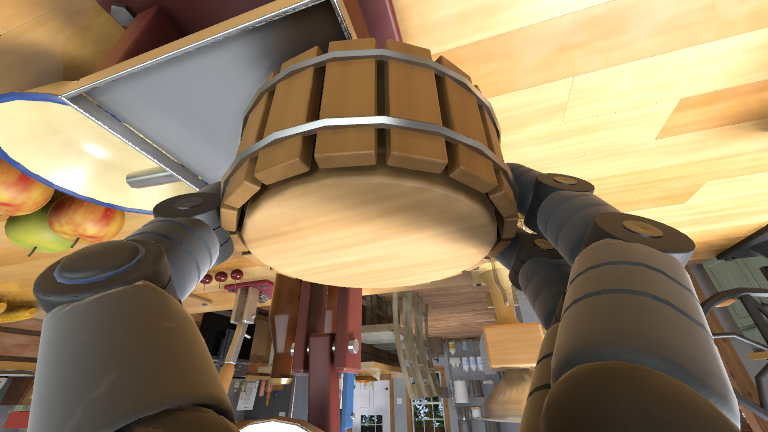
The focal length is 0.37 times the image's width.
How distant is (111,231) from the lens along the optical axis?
37.8 centimetres

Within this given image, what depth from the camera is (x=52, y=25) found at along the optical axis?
0.213 metres

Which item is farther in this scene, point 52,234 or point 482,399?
point 482,399

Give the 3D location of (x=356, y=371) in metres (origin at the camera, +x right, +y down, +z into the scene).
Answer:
(-0.020, 0.111, 0.215)

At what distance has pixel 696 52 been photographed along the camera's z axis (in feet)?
0.784

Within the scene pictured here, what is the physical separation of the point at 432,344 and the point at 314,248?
24.547 ft

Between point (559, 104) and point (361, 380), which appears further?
point (361, 380)

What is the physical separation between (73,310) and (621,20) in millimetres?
326

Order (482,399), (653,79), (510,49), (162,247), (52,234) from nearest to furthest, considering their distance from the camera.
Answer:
(162,247) < (510,49) < (653,79) < (52,234) < (482,399)

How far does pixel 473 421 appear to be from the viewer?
6.424 meters

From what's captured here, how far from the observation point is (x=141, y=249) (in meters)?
0.086

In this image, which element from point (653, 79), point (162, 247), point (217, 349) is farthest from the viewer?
point (217, 349)

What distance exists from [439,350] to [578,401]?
24.786 ft

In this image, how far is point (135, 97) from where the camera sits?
0.547 feet

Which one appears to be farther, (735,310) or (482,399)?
(482,399)

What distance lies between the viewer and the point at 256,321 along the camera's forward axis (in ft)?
13.320

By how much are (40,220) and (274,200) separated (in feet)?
1.563

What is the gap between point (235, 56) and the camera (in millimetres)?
148

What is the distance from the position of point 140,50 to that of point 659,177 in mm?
533

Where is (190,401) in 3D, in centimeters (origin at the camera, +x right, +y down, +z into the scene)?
(-3.4, 3.2, 5.2)

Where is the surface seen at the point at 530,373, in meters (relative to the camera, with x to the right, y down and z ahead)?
(0.262, 0.281, 0.538)

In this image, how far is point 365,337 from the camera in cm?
279.1

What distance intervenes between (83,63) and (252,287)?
0.542m
